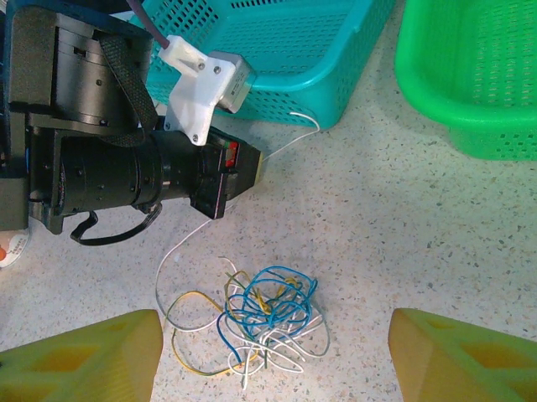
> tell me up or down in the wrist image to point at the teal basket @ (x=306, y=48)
Up
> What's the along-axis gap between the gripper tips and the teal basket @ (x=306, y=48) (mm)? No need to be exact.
About 397 millimeters
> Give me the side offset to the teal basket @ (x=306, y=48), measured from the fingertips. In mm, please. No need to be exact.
Right: 44 millimeters
